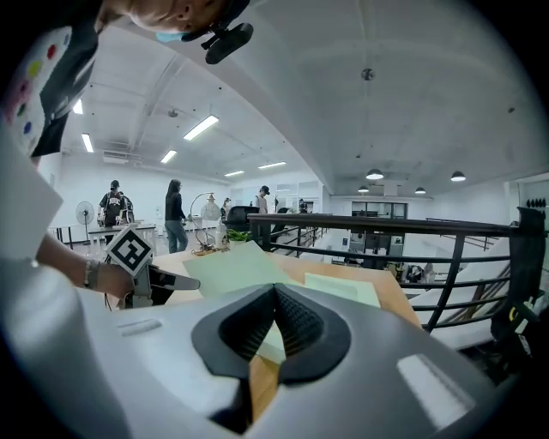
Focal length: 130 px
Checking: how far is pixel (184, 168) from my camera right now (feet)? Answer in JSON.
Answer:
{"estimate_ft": 19.0}
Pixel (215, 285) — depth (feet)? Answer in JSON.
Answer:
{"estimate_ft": 1.0}
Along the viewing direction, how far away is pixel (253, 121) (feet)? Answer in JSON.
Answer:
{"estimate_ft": 11.3}
